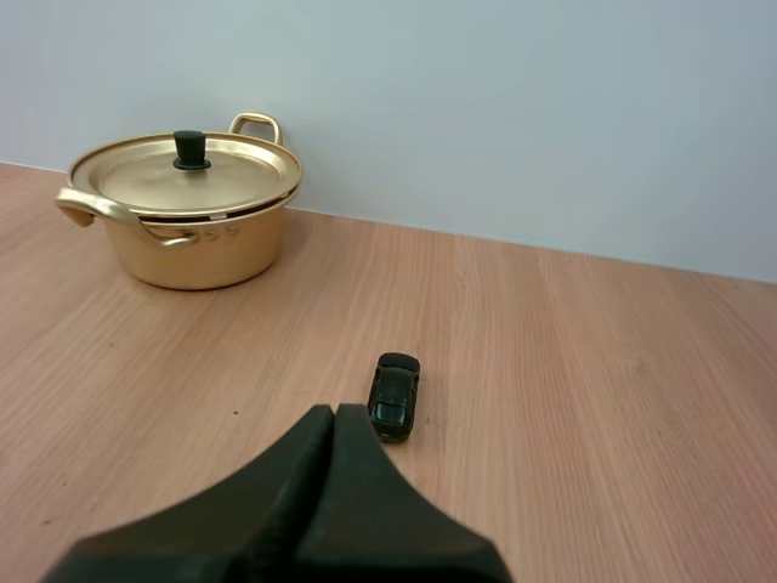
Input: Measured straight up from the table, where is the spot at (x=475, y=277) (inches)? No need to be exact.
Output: 0
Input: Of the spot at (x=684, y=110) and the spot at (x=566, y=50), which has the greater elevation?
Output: spot at (x=566, y=50)
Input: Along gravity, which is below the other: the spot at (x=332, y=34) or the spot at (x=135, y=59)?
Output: spot at (x=135, y=59)
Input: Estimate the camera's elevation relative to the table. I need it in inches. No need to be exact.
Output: 9
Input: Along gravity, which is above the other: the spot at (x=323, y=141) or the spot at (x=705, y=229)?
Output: spot at (x=323, y=141)
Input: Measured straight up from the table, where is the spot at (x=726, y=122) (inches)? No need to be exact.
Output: 6
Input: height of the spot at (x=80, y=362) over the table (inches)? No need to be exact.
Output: 0
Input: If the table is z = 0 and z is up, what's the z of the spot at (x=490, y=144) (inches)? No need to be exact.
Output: 4
